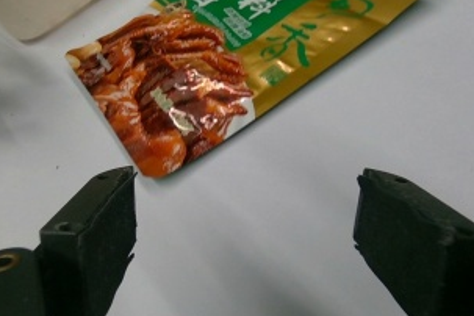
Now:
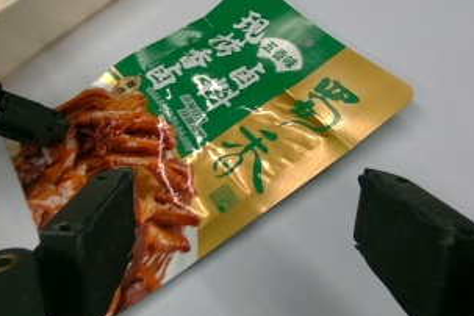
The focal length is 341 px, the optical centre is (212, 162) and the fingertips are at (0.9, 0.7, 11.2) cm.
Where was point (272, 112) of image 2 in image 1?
[309, 10]
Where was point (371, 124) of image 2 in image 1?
[402, 4]
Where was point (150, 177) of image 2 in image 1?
[205, 65]
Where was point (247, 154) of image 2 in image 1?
[291, 42]
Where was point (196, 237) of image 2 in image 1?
[251, 103]
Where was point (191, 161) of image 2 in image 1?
[240, 53]
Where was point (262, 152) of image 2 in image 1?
[303, 39]
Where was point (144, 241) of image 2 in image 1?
[204, 112]
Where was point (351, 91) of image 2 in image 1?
out of view
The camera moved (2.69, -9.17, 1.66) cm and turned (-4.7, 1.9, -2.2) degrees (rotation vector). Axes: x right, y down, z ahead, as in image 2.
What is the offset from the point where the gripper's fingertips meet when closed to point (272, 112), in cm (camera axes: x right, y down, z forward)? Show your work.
Same point in image 1: (309, 10)
Lens distortion: small
Corrected for the turn = (309, 10) rotated by (4.7, -1.9, 2.2) degrees = (307, -19)
Disparity in y = -19 - 112 = -131 px
Pixels from centre = -19 - 162 = -181 px
Depth = (focal length * move down - pixels from centre * move ahead) / disparity = (341 * (-9.17) - (-181) * 1.66) / (-131) = (-3126.97 - (-300.46)) / (-131) = -2826.51 / (-131) = 21.6 cm
Right of the camera = (x - centre x) * depth / focal length = (272 - 212) * 21.6 / 341 = 3.8 cm
Down from the camera = (y - centre y) * depth / focal length = (112 - 162) * 21.6 / 341 = -3.2 cm
From the fingertips = (right, down, depth) - fingertips = (3.8, -3.2, 21.6) - (0.9, 0.7, 11.2) = (2.9, -3.9, 10.4) cm
Between the fingers? no
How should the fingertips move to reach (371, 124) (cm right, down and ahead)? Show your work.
Same point in image 1: (402, 4)
Lens distortion: small
Corrected for the turn = (402, 4) rotated by (4.7, -1.9, 2.2) degrees = (401, -21)
Disparity in y = -21 - 124 = -145 px
Pixels from centre = -21 - 162 = -183 px
Depth = (focal length * move down - pixels from centre * move ahead) / disparity = (341 * (-9.17) - (-183) * 1.66) / (-145) = (-3126.97 - (-303.78)) / (-145) = -2823.19 / (-145) = 19.5 cm
Right of the camera = (x - centre x) * depth / focal length = (371 - 212) * 19.5 / 341 = 9.1 cm
Down from the camera = (y - centre y) * depth / focal length = (124 - 162) * 19.5 / 341 = -2.2 cm
From the fingertips = (right, down, depth) - fingertips = (9.1, -2.2, 19.5) - (0.9, 0.7, 11.2) = (8.2, -2.9, 8.3) cm
Between the fingers? no
